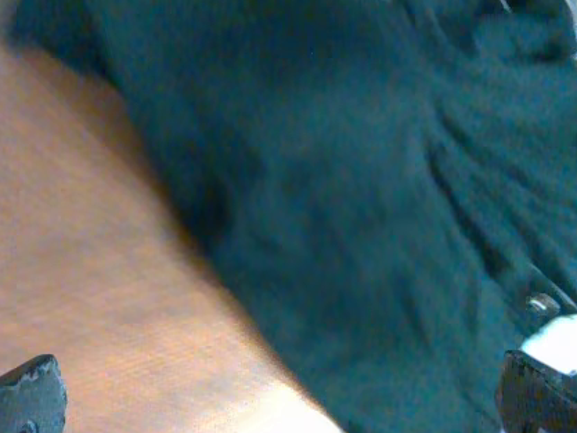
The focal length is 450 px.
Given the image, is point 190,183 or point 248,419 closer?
point 248,419

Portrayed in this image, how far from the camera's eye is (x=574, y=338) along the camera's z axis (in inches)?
15.12

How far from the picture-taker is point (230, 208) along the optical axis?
0.266 m

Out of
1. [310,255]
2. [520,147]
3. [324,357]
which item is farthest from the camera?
[520,147]

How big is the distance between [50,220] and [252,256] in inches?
4.28

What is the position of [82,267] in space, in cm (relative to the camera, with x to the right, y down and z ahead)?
(-10.0, 2.5, 21.5)

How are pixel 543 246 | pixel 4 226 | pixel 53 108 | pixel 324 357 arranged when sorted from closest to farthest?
pixel 4 226 → pixel 53 108 → pixel 324 357 → pixel 543 246

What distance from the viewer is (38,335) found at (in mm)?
196

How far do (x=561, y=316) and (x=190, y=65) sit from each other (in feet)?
1.180

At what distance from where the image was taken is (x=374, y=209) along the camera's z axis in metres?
0.331

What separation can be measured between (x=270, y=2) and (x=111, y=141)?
169mm

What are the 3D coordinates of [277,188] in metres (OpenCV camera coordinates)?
(-0.007, -0.017, 0.286)

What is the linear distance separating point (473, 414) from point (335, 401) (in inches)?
4.67

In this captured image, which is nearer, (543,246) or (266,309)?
(266,309)

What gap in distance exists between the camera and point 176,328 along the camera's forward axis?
22.9 cm

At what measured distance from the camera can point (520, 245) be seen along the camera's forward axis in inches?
15.23

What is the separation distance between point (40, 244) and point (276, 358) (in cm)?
13.5

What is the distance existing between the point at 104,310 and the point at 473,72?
403 millimetres

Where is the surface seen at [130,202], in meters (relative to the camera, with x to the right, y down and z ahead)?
(-0.084, -0.007, 0.238)

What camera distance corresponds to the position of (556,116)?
18.30 inches

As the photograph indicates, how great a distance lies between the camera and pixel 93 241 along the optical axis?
222 millimetres

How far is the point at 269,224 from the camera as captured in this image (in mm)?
278

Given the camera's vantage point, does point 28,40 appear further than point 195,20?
No
